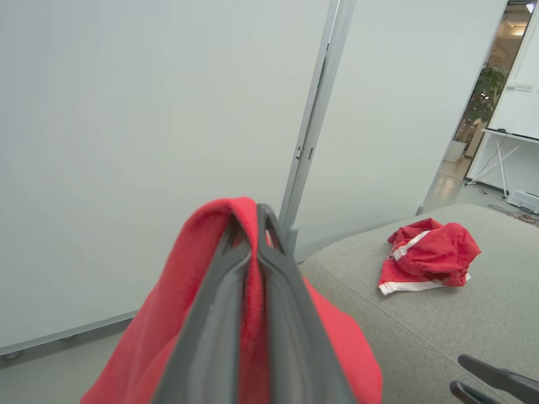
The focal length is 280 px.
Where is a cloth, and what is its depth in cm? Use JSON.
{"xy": [431, 256], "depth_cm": 46.5}
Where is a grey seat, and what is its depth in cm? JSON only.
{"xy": [526, 319], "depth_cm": 44.4}
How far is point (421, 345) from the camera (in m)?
0.411
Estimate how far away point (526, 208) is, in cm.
287.4
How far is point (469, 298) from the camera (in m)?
0.476
